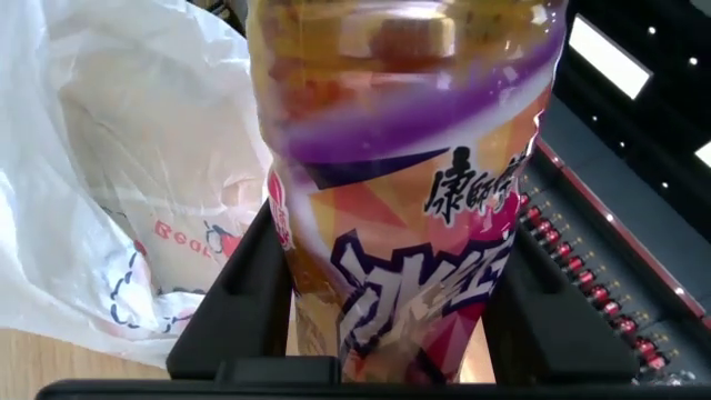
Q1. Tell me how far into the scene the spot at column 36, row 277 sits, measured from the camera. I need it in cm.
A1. 16.4 centimeters

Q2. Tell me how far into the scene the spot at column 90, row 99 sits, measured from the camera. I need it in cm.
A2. 30.1 centimeters

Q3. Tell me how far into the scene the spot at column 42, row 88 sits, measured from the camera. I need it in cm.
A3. 21.4 centimeters

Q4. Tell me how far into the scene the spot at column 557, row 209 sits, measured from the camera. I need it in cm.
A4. 210.8 centimeters

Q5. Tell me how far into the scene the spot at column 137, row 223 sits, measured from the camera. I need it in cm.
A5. 27.5 centimeters

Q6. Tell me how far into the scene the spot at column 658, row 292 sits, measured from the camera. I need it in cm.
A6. 179.0 centimeters

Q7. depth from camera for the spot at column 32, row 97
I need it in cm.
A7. 19.6 centimeters

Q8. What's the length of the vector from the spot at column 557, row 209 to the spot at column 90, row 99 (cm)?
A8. 228.8 centimeters

